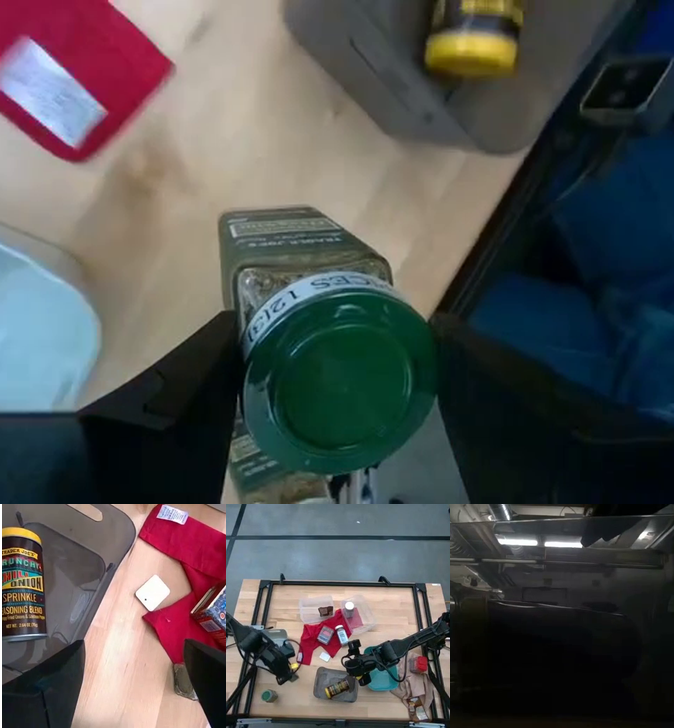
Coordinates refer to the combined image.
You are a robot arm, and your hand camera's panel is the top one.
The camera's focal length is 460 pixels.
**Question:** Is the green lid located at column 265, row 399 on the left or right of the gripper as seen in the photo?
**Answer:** Left.

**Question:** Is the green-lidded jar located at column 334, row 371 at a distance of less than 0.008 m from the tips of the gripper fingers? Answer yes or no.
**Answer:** No.

